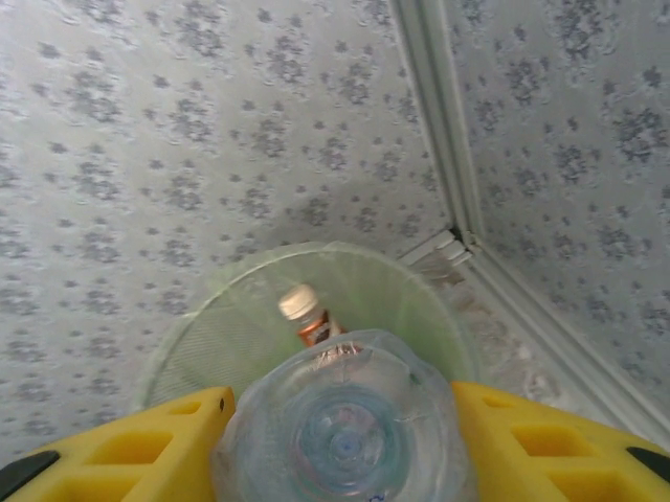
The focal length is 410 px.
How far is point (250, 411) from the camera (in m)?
0.090
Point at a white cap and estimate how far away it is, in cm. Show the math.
Position in the image: (300, 298)
Edges: (283, 312), (313, 291)
Apparent size = √((313 − 283)² + (312 − 291)²) = 37 px
True size ≈ 3.2 cm
Distance = focal length × true size / apparent size = 410 × 3.2 / 37 = 35.5 cm
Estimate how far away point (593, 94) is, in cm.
29.8
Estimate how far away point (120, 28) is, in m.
0.348
